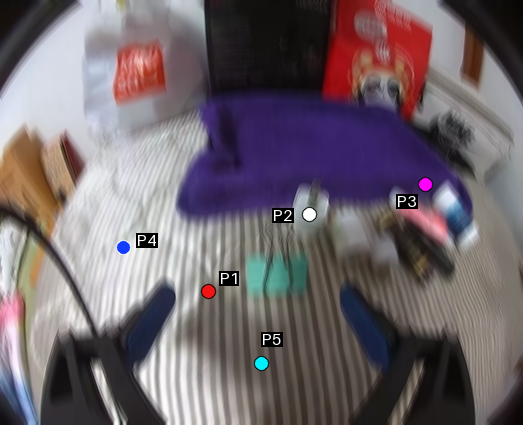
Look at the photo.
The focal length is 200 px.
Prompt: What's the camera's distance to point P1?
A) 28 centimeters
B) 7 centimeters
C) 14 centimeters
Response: C

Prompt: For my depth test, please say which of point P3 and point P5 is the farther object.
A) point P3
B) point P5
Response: A

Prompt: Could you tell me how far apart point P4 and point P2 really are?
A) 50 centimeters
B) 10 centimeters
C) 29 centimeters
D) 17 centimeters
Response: D

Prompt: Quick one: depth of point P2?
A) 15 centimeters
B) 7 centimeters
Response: A

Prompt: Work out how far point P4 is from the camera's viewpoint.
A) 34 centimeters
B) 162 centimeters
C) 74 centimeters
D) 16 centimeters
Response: D

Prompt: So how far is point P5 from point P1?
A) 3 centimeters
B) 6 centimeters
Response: B

